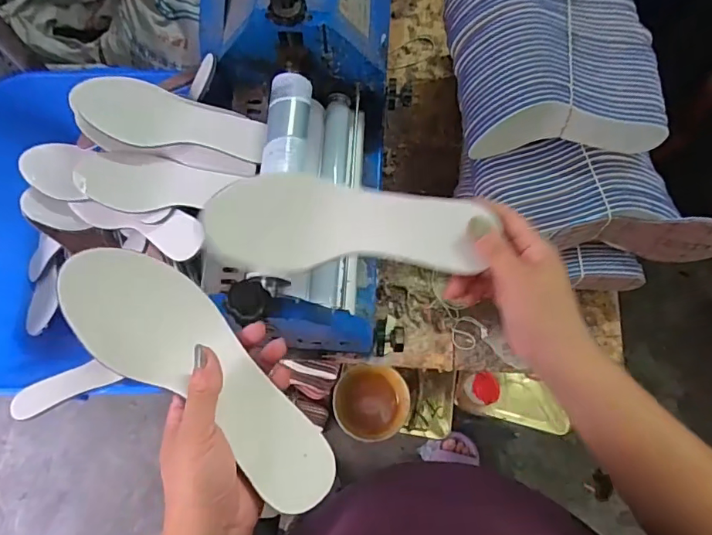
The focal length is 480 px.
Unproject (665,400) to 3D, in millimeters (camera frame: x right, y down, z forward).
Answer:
(831, 356, 1303)

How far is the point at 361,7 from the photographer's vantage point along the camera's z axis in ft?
2.114

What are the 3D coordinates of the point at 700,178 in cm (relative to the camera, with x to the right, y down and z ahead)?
(104.1, -26.7, 146.4)

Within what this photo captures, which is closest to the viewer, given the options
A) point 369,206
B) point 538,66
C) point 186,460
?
point 186,460

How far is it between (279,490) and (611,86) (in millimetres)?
578

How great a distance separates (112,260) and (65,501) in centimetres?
129.9

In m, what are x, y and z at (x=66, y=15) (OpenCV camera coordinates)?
(-0.796, -0.692, 1.334)

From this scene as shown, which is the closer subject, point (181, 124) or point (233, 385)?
point (233, 385)

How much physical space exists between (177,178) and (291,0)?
0.812 ft

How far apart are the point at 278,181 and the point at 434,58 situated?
559mm

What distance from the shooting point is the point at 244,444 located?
33.3 cm

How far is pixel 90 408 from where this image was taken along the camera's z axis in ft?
4.440

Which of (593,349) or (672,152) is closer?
(593,349)

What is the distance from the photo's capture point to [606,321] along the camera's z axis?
0.691 metres

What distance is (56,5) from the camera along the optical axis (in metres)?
1.303

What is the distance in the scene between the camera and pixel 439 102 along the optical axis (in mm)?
816

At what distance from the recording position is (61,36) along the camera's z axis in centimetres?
126.9

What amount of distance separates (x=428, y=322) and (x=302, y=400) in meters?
0.563

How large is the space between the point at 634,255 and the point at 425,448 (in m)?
0.821

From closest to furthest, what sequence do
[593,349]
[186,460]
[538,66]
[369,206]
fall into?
[186,460], [593,349], [369,206], [538,66]

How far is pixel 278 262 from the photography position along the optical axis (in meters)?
0.415

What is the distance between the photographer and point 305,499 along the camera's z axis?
32.3 cm

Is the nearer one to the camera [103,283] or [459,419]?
[103,283]
